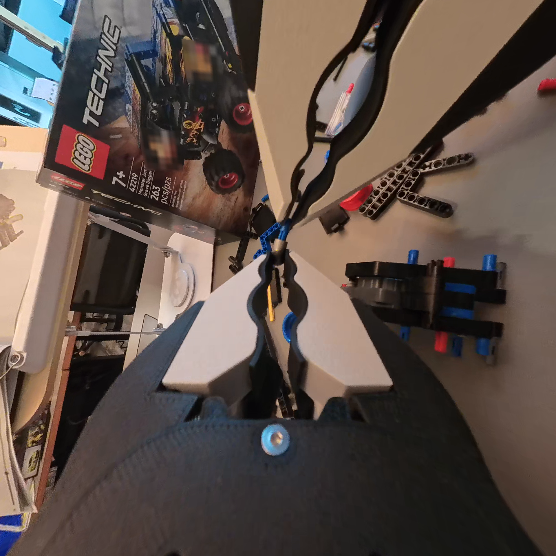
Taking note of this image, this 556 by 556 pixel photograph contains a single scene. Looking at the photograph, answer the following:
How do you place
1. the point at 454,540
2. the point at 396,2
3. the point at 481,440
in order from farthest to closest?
the point at 481,440 > the point at 396,2 > the point at 454,540

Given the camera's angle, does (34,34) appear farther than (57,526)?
Yes

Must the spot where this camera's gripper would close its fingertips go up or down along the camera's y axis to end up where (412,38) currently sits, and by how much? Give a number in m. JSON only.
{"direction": "up", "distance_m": 0.046}

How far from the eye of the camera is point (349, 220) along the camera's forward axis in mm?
210

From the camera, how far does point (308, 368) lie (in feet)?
0.22

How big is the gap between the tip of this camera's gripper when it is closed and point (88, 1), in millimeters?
245

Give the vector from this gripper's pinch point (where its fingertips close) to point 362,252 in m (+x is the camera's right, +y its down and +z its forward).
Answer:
(0.071, -0.006, 0.046)

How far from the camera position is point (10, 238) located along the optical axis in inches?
9.59

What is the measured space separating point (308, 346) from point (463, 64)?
89 mm

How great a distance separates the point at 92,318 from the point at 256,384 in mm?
3154

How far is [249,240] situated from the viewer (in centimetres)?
30.0

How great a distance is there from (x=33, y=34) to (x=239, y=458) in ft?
24.80

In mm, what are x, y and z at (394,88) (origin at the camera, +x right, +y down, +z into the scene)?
(34, -55, 68)

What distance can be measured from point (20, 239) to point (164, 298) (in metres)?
0.21

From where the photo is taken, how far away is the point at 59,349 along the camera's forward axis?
24.2 cm

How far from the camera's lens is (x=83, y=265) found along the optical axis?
1134mm

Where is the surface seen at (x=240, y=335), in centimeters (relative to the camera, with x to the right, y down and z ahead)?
(-1.3, 1.9, 7.8)

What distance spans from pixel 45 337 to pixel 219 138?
27.4cm

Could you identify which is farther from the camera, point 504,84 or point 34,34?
point 34,34

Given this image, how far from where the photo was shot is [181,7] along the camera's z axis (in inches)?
8.87

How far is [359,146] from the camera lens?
0.08m

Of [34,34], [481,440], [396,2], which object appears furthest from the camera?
[34,34]

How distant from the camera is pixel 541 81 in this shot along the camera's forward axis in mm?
135

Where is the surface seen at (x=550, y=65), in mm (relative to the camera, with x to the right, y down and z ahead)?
(161, -125, 138)

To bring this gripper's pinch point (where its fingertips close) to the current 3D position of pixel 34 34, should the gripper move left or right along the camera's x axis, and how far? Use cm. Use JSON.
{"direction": "left", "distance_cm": 443.8}

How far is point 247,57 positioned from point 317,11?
2.1 centimetres
